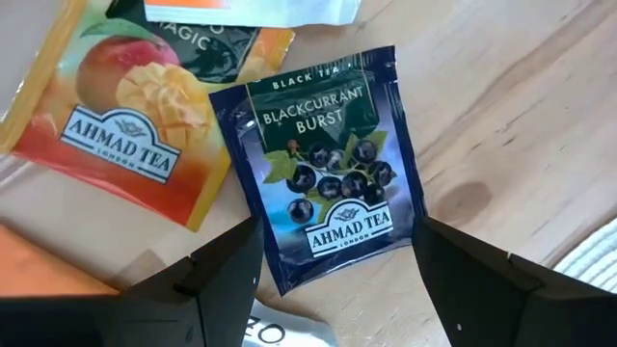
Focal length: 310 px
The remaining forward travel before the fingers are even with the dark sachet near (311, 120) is 1.8 centimetres.
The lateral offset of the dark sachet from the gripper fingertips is 1.2 centimetres left.
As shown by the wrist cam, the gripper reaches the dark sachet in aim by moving up.
